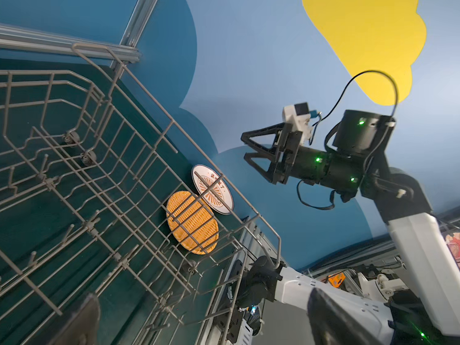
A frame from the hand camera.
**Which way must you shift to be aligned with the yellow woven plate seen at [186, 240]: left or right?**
My answer: left.

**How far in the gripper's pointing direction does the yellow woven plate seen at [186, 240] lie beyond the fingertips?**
Close to 340 millimeters.

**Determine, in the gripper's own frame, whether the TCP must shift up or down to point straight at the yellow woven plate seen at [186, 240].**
Shift down.

